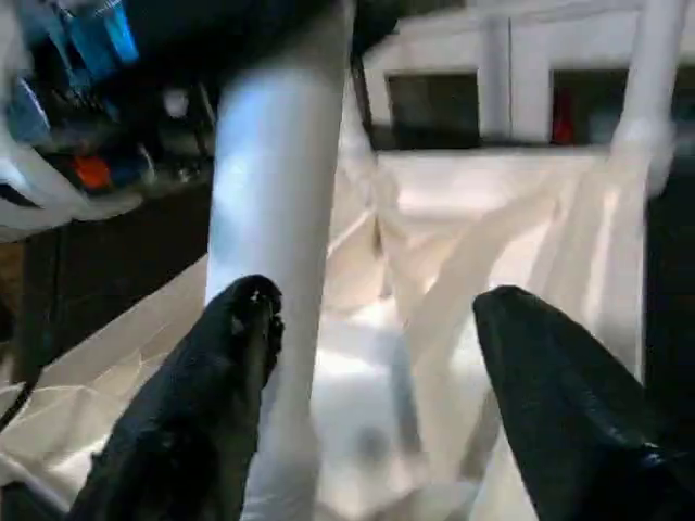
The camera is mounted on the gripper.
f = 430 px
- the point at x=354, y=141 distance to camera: 56.2 cm
